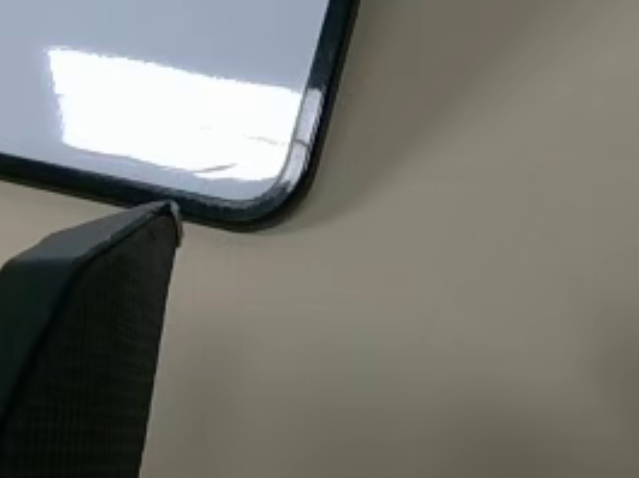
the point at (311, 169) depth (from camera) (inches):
8
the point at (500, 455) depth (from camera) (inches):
6
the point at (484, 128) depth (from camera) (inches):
8
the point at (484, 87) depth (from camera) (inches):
9
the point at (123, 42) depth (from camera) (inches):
8
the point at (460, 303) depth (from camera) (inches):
7
